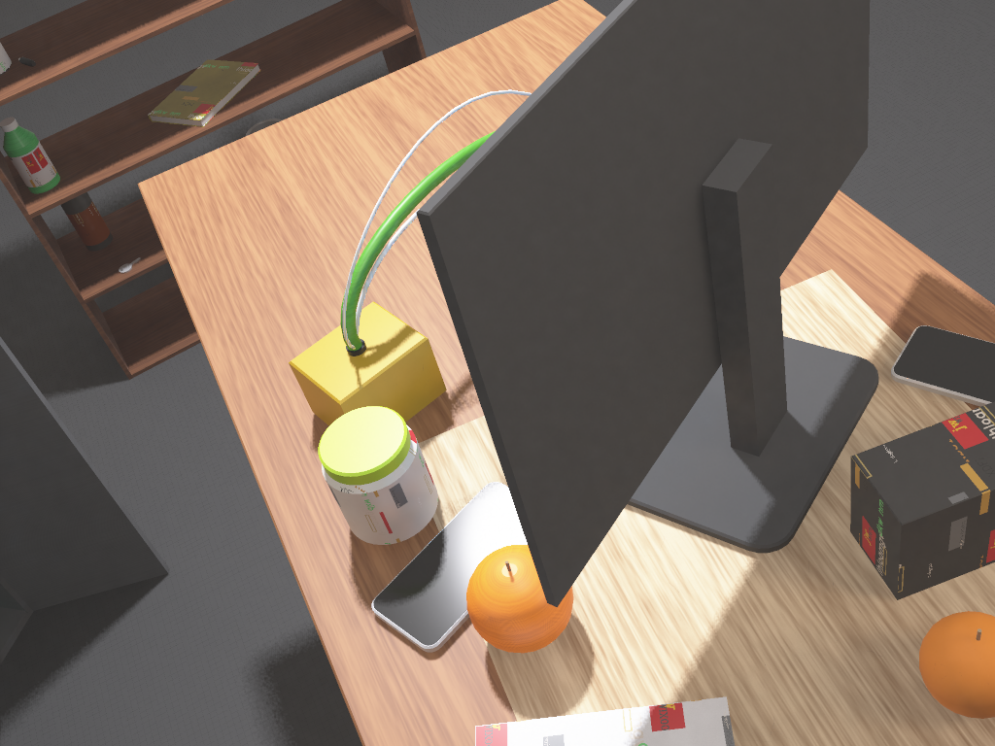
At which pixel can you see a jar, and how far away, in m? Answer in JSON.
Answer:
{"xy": [378, 475], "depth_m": 0.890}

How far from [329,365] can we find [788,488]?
415 millimetres

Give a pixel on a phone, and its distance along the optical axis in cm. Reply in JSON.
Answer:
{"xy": [447, 570], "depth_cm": 91.0}

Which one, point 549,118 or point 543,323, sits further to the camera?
point 543,323

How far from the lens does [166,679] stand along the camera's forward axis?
1.856 metres

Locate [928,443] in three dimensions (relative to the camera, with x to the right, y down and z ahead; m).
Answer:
(0.303, 0.050, 0.791)

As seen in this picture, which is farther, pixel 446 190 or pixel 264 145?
pixel 264 145

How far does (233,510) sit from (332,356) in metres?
1.147

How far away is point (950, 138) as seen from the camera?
239.1 centimetres

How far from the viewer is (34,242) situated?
9.515 feet

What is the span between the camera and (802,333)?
3.342 ft

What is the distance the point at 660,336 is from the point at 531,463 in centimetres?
15.4

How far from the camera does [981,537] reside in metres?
0.790

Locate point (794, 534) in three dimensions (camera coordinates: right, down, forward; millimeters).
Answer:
(229, 125, 868)

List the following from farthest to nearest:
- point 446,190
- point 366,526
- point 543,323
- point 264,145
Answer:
point 264,145 → point 366,526 → point 543,323 → point 446,190

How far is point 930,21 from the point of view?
2714mm

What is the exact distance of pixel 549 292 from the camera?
625 mm

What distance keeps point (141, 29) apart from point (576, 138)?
1.690 m

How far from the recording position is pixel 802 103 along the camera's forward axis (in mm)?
855
